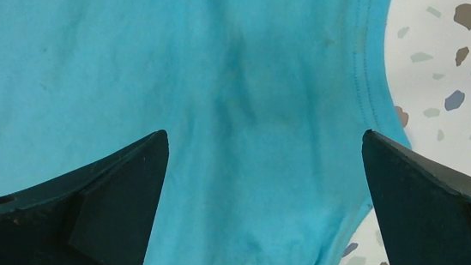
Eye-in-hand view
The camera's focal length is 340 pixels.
Tell me how much farther the gripper must advance to line up with the teal fabric at (215, 16).
A. 2.1cm
B. 4.5cm
C. 9.4cm
D. 19.9cm
C
How far sideways must you move the gripper to be aligned with the teal fabric at (215, 16)?
A. right 3.1cm
B. left 3.1cm
B
